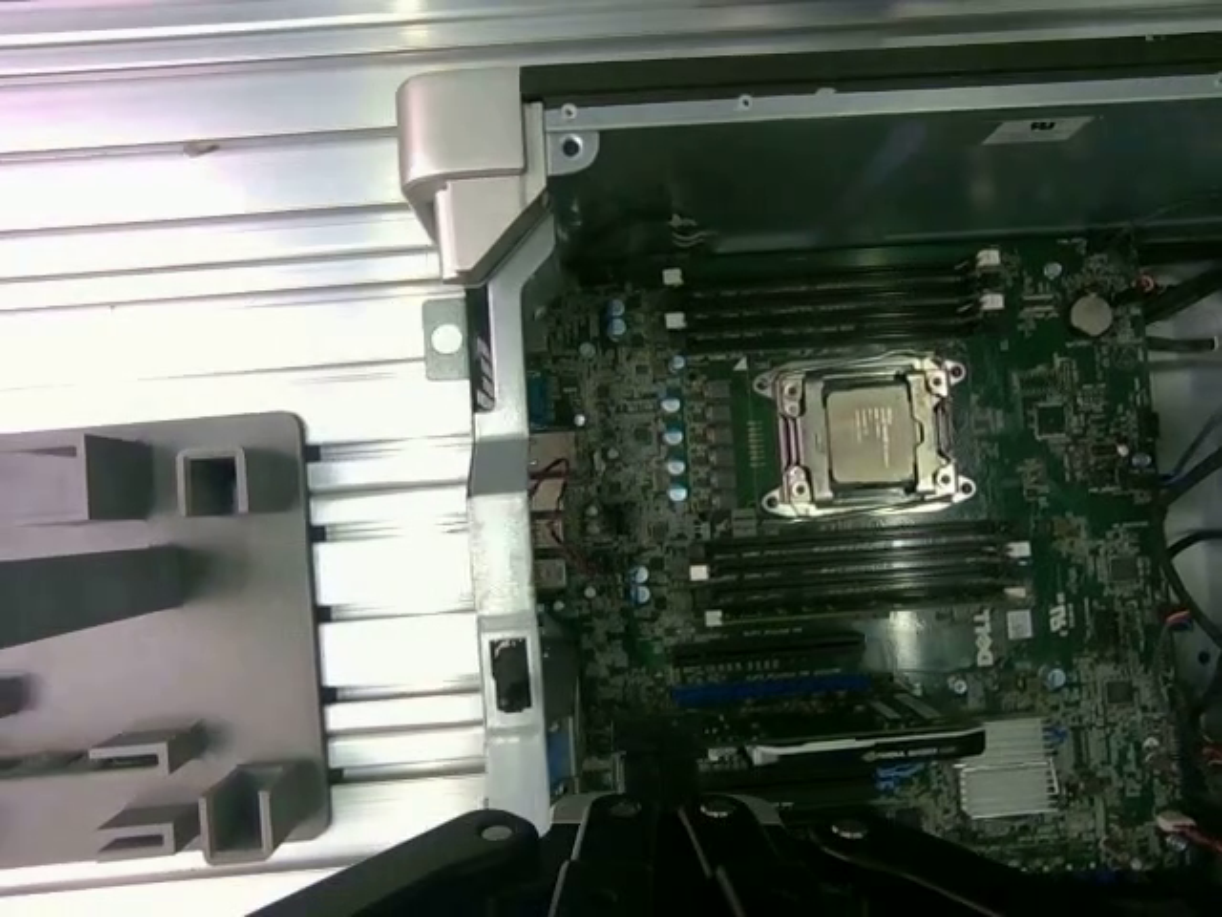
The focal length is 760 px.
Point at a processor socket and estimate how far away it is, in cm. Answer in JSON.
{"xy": [863, 428], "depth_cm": 35.3}
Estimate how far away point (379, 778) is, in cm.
36.9
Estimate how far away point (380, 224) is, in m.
0.379
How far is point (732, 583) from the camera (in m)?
0.354
